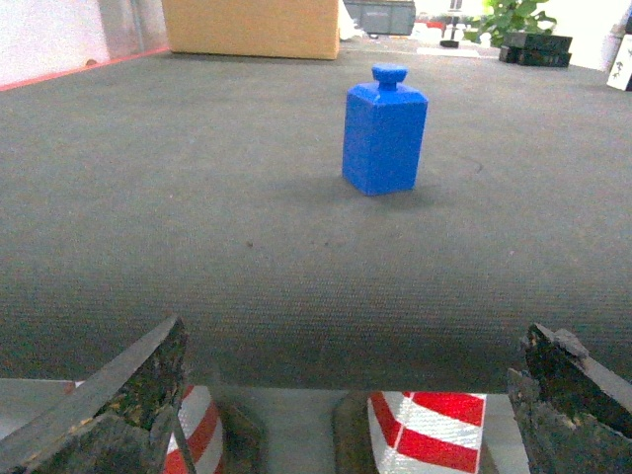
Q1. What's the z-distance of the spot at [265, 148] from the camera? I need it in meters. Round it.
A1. 0.41 meters

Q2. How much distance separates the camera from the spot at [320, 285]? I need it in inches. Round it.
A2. 9 inches

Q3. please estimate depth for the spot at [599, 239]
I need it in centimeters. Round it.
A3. 27 centimeters

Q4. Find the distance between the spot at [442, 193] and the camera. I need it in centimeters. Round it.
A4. 32 centimeters

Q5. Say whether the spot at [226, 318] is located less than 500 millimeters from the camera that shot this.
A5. yes

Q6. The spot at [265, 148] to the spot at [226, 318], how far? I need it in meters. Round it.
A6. 0.23 meters

